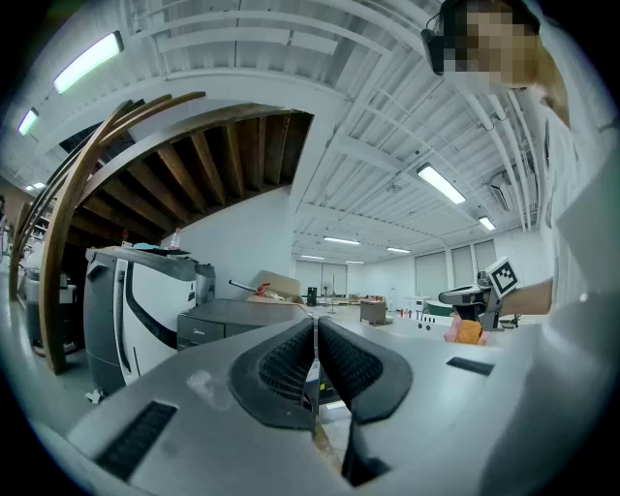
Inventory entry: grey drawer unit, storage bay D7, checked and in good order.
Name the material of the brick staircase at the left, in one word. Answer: Wood
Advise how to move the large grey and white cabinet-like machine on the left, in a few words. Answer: Keep it upright; get help
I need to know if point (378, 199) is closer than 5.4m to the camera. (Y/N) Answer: Y.
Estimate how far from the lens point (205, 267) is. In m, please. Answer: Approximately 1.28m.
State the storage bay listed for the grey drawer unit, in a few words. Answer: Bay D7
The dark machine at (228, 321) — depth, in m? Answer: Approximately 0.47m.
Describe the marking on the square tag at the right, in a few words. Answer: Black-and-white square fiducial pattern
